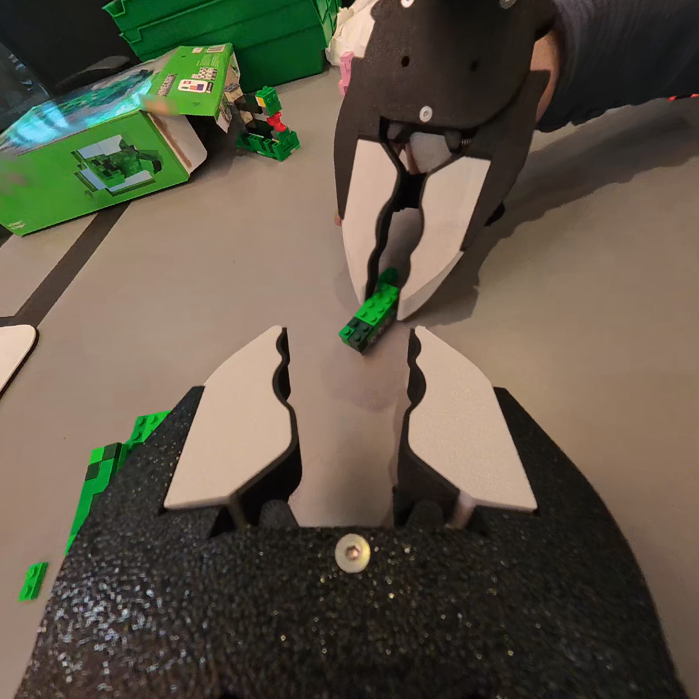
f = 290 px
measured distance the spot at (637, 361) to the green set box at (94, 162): 52.4 centimetres
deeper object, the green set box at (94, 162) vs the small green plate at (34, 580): the green set box
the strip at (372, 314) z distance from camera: 18.4 centimetres
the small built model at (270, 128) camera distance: 33.3 centimetres
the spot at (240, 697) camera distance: 3.6 centimetres
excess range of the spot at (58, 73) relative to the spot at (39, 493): 64.7 centimetres
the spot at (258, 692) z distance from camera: 3.7 centimetres
